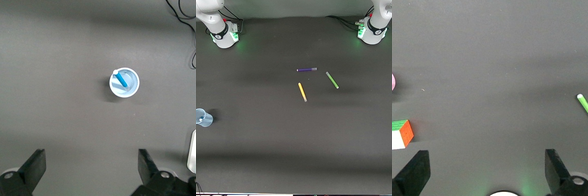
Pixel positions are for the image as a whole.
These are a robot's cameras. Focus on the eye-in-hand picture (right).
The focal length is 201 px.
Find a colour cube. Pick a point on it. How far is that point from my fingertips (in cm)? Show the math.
Where the fingertips would meet: pixel (487, 162), depth ≈ 16.4 cm
Colour cube: pixel (396, 133), depth ≈ 54.5 cm
Ahead = object depth − fingertip depth = 54.5 − 16.4 = 38.1 cm
Right of the fingertips ≈ -27.5 cm
Down from the fingertips ≈ 6.7 cm
Total distance = √(ahead² + right² + down²) = √(38.1² + (-27.5)² + 6.7²) = 47.5 cm
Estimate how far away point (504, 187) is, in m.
0.686
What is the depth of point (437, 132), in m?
0.612
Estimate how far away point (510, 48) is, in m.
0.520
